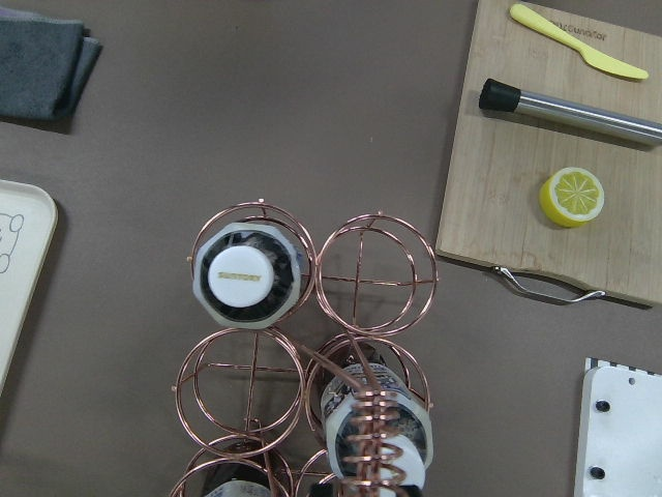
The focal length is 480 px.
Give me the direct distance from the spot at pixel (172,198) to the spot at pixel (428,317). (in mm)
286mm
How far into the scene is the spot at pixel (132,281), counting from the camera? (in mm)
467mm
What's the z-distance of the spot at pixel (428,317) from the camera? (in mm)
477mm
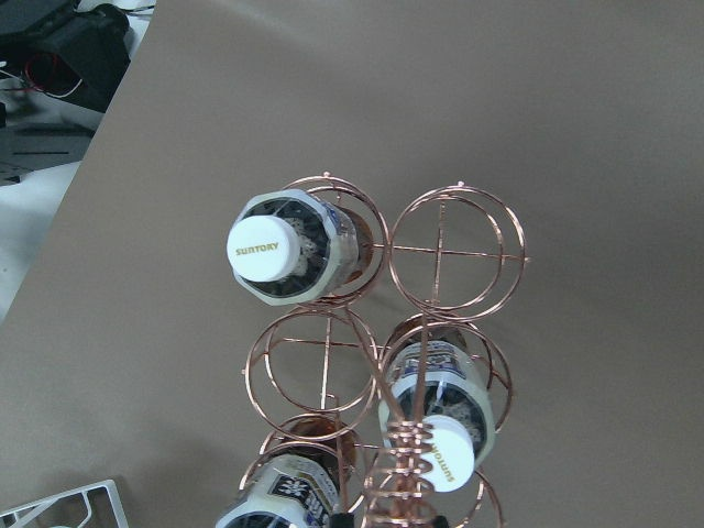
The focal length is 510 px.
Give me the direct distance from the spot at pixel (217,121) to the spot at pixel (336,347). (in mm)
255mm
How far into the scene is the spot at pixel (496,240), counting from the camera? (in mm)
498mm
What's the z-distance of the spot at pixel (37,486) from the camera? (in mm)
541mm
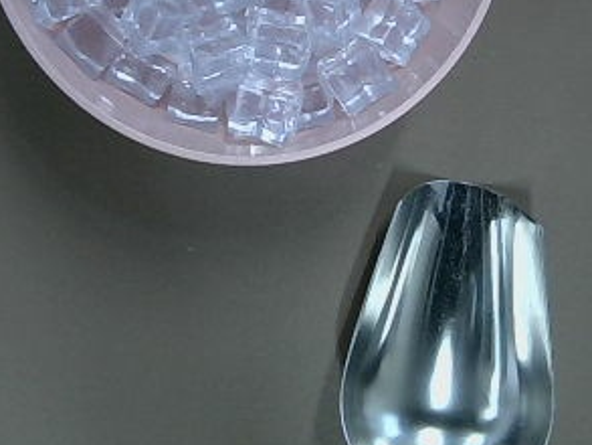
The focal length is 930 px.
Give me the direct distance from the spot at pixel (5,112) to the spot at pixel (134,59). (in mm)
98mm
How far into the scene is the spot at pixel (5,112), counting from the camera? (in mm)
440mm
What's the z-distance of the spot at pixel (205,255) from the camera? (in mm)
453mm
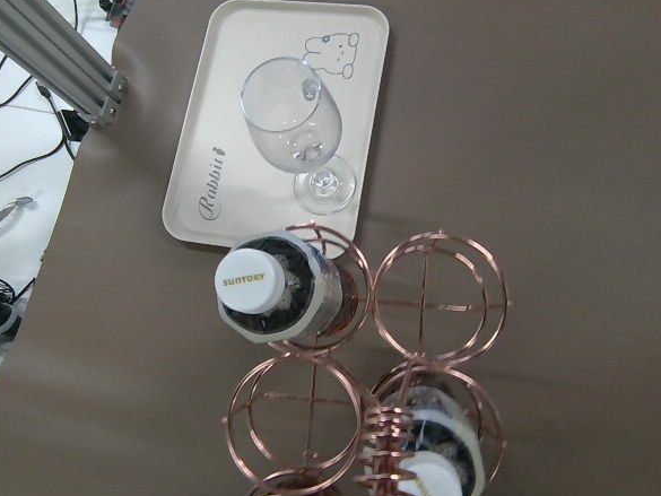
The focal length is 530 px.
Give me the direct distance from the spot at pixel (658,464) to the spot at pixel (622,315). (in mm)
139mm
How far into the scene is the spot at pixel (519,278), counting from the camera? (in mm)
531mm
What's the z-distance of the spot at pixel (246,460) from the camera? (in mm)
531mm
